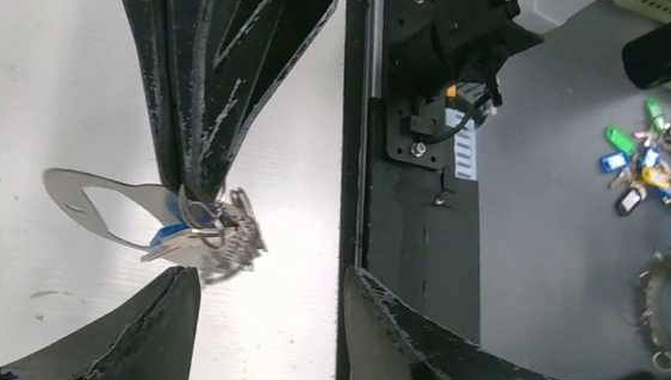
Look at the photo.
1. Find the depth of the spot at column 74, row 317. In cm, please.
About 34.1 cm.
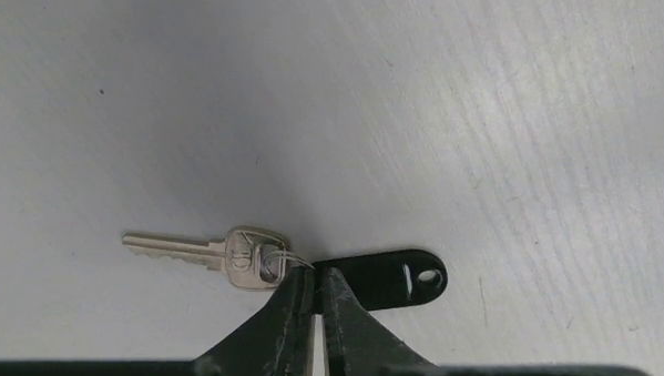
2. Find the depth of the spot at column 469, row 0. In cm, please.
About 10.6 cm.
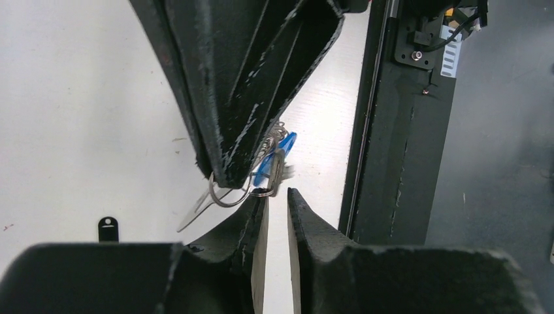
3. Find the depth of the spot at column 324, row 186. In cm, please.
About 40.5 cm.
